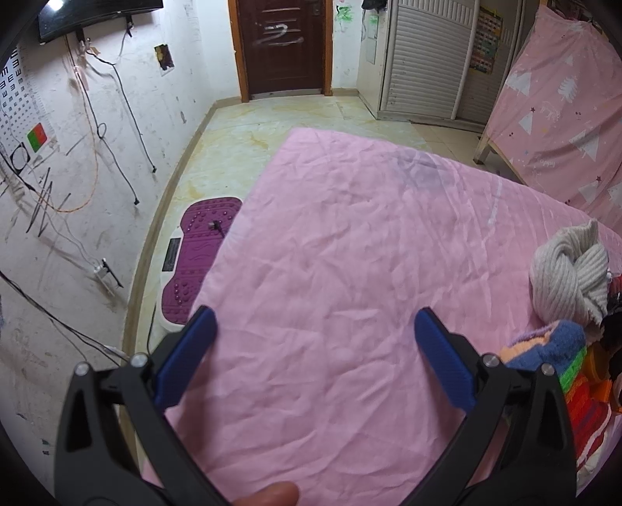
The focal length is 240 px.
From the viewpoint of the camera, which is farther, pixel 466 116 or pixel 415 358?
pixel 466 116

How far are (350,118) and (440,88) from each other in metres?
0.849

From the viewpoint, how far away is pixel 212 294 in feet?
0.383

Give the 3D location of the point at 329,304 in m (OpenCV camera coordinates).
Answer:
(0.007, 0.028, 0.115)

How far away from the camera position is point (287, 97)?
2.020 meters

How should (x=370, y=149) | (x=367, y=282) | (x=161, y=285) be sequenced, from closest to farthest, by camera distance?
(x=367, y=282) → (x=370, y=149) → (x=161, y=285)

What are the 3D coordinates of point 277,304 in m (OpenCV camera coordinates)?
(-0.018, 0.028, 0.114)

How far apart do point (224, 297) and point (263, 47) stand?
94.23 inches

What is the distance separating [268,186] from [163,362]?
0.131 m

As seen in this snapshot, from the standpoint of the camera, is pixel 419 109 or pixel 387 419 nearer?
pixel 387 419

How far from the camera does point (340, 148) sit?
0.192 meters

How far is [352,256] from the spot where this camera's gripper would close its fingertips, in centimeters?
3.6

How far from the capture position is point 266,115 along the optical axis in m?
1.794

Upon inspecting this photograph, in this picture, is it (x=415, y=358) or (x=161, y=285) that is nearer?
(x=415, y=358)

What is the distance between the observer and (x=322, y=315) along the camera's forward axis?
111 millimetres

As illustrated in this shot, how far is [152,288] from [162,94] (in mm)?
1110

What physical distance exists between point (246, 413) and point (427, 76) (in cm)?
213.6

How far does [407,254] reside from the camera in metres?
0.132

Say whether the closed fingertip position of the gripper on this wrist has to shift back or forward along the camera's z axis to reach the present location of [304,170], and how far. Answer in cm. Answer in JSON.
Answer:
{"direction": "forward", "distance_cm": 4.3}

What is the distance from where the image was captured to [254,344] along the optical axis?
0.102 m

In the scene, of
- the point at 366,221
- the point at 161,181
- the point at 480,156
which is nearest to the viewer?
the point at 366,221

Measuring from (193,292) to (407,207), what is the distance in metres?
0.827

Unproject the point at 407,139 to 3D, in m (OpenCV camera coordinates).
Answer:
(0.695, -0.799, 1.572)

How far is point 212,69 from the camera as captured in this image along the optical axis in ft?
5.367

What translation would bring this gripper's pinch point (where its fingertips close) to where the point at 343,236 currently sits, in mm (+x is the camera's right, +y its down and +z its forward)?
(16, -41, 8)

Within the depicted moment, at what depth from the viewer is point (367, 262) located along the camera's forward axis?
129 mm

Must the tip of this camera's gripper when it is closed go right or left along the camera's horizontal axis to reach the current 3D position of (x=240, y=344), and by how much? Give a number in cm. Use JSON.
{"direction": "left", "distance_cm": 3.5}
